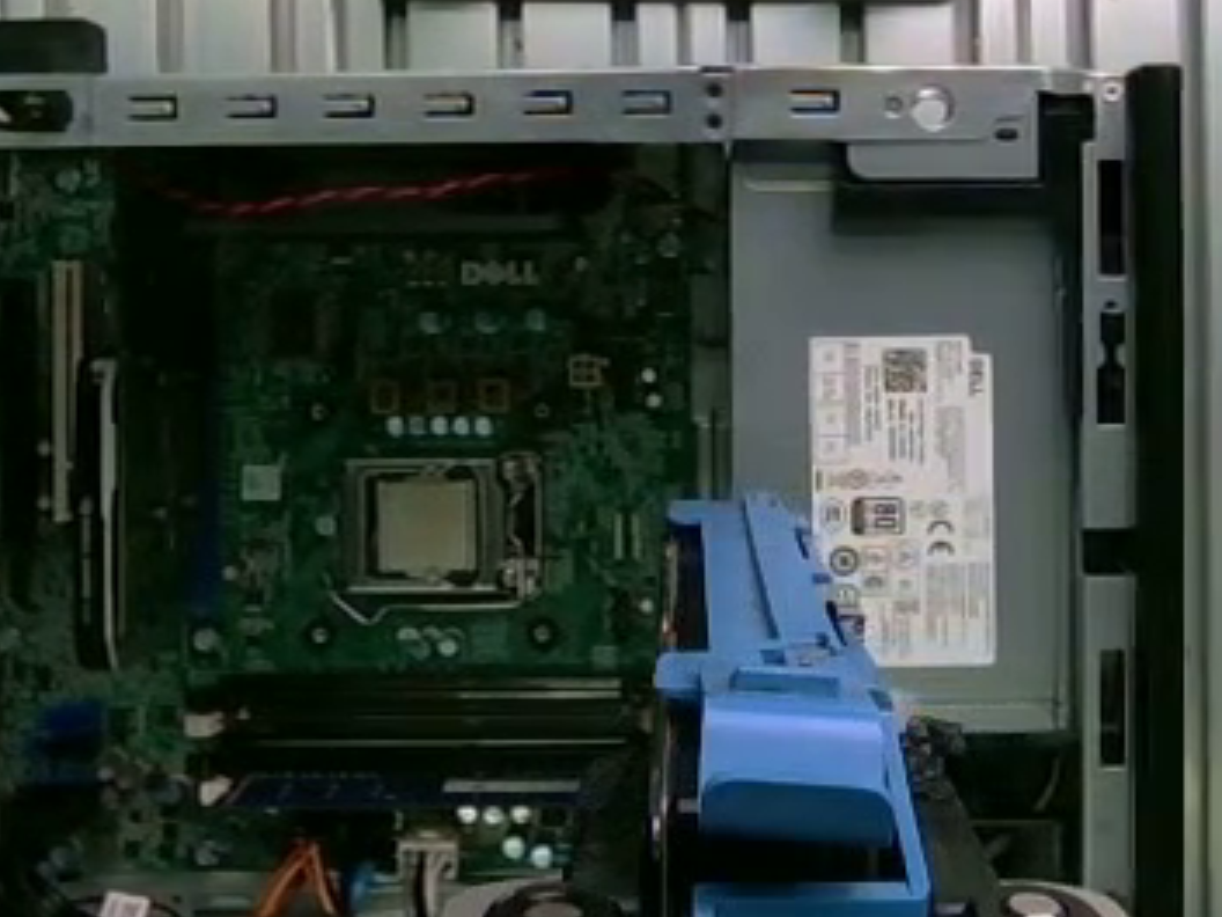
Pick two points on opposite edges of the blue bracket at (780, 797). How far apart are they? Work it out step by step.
Physical span ~ 1.9 cm
Opposite edges: (699, 805), (907, 787)
Span in pixels = sqrt((907 - 699)**2 + (805 - 787)**2) = 209 px
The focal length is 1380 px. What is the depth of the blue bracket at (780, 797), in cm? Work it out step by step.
Depth = focal length * physical span / span in pixels = 1380 * 1.9 / 209 = 12.5 cm
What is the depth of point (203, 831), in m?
0.46
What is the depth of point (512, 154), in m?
0.32
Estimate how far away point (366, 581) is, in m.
0.46
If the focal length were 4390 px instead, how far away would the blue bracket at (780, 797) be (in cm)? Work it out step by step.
Depth = focal length * physical span / span in pixels = 4390 * 1.9 / 209 = 39.9 cm
